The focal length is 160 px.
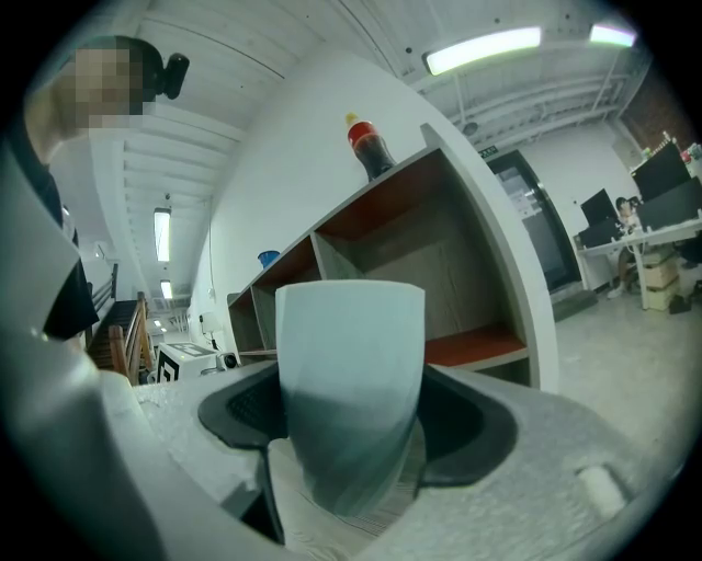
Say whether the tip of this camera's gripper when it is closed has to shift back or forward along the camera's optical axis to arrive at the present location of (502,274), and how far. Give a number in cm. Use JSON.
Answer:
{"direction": "forward", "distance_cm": 5.5}

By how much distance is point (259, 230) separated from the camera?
0.699 meters

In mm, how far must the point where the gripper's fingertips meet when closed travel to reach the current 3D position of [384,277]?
269

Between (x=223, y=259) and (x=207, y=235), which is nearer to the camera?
(x=223, y=259)

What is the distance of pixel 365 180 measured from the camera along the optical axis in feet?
1.244

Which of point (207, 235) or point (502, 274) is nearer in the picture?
point (502, 274)

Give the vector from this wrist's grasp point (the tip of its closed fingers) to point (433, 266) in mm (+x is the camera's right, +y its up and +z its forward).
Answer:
(164, 78, 190)

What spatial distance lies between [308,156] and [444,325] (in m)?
0.664

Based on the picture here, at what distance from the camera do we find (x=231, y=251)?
94.7 centimetres

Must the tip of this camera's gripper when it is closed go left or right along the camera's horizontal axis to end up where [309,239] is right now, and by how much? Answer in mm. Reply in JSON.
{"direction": "left", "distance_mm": 78}

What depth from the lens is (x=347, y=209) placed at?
0.865ft

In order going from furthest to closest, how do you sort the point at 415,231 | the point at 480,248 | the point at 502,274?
the point at 415,231
the point at 480,248
the point at 502,274

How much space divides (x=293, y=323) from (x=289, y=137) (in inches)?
34.65

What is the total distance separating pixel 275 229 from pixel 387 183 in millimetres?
530

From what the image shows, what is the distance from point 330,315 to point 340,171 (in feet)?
1.597

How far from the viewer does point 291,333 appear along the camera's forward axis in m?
0.064

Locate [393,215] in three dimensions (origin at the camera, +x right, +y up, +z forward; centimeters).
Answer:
(8.5, 13.3, 32.1)

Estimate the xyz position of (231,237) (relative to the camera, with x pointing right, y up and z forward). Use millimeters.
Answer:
(-806, 288, 952)

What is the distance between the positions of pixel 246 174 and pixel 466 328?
132.2 cm

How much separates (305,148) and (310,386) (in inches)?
28.36

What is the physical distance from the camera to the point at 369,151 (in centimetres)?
25.5

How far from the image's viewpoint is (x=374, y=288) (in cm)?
6.2

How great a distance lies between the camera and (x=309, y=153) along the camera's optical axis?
19.60 inches

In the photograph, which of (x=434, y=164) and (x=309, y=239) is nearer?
(x=434, y=164)

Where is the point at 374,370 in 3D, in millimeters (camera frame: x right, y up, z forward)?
(9, -36, 61)

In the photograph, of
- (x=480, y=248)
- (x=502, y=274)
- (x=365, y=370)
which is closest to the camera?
(x=365, y=370)

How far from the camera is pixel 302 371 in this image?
6.2cm
